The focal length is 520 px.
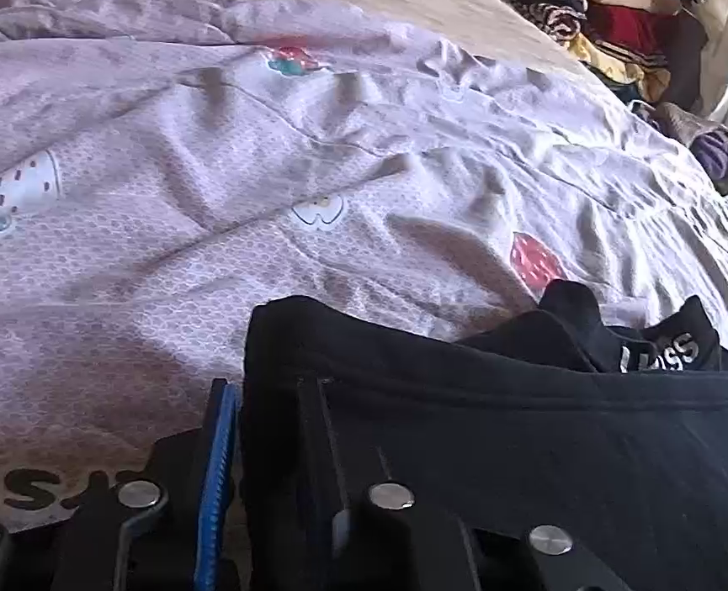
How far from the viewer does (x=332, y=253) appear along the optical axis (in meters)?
0.233

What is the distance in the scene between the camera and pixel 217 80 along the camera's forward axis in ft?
0.995

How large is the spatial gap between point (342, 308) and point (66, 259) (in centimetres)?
11.3

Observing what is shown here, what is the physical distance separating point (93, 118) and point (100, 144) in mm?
27

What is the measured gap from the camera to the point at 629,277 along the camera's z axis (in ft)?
1.077

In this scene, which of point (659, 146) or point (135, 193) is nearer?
point (135, 193)

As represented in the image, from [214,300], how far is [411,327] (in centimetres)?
8.5

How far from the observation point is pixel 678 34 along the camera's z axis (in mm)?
1445

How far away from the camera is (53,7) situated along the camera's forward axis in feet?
0.933

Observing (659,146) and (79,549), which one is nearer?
(79,549)

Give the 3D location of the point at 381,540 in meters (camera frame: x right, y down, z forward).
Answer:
(0.004, 0.037, 0.073)

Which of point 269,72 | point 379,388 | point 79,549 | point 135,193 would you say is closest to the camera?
point 79,549

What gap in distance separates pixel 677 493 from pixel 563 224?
8.49 inches

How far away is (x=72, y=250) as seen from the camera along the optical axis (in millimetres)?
178

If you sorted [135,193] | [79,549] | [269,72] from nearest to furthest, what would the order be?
[79,549]
[135,193]
[269,72]

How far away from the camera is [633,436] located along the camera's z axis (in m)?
0.194

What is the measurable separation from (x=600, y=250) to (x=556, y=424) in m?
0.198

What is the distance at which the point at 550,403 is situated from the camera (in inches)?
7.42

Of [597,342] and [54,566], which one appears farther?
[597,342]

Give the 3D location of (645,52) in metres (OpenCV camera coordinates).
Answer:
(1.011, -0.794, 1.452)

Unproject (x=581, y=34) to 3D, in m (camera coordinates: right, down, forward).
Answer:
(0.710, -0.775, 1.360)

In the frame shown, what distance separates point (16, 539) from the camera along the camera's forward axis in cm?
5.9
